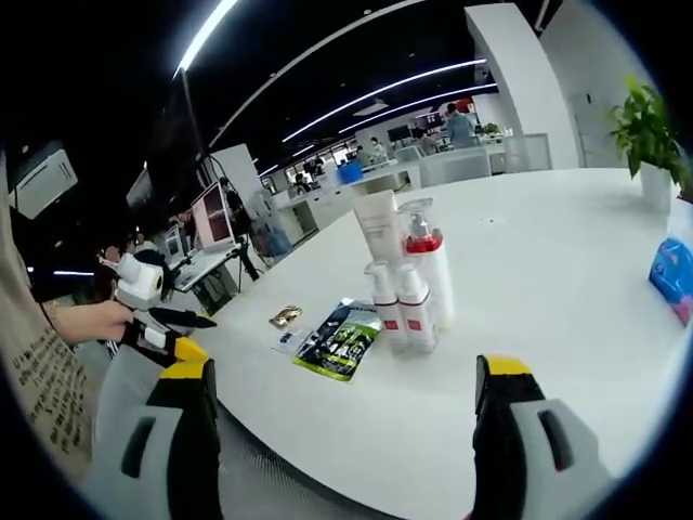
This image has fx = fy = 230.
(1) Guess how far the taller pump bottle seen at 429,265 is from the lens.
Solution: 229 mm.
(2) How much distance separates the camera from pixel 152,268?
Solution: 250 mm.
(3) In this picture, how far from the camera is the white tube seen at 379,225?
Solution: 252 mm.
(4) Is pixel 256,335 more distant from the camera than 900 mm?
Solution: No.
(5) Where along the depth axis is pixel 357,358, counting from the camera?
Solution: 281 mm.
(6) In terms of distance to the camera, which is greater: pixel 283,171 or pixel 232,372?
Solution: Pixel 283,171.
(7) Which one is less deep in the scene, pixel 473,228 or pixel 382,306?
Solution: Pixel 382,306.
